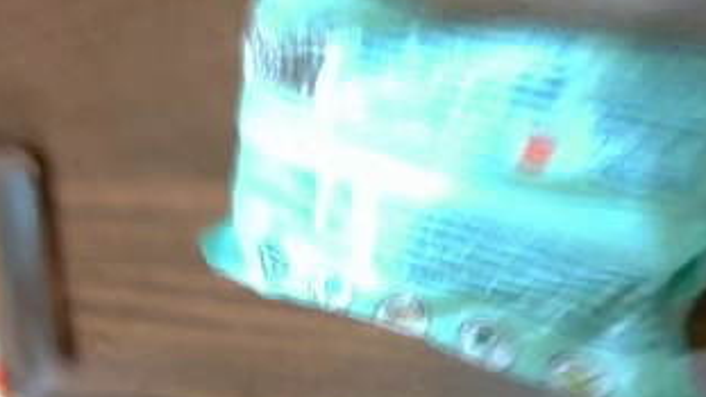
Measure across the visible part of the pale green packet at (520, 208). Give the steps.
True size ≈ 7.0 cm
Edges: (486, 367), (559, 27)
Size in pixels = √((559 - 486)² + (367 - 27)²) = 348 px
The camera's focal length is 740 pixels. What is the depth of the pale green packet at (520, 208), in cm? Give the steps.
Distance from the camera = focal length · true size / size in pixels = 740 · 7.0 / 348 = 14.9 cm
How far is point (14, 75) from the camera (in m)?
0.22
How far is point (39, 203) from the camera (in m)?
0.22
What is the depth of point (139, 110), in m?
0.20
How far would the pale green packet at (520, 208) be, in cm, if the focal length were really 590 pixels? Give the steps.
Distance from the camera = focal length · true size / size in pixels = 590 · 7.0 / 348 = 11.9 cm
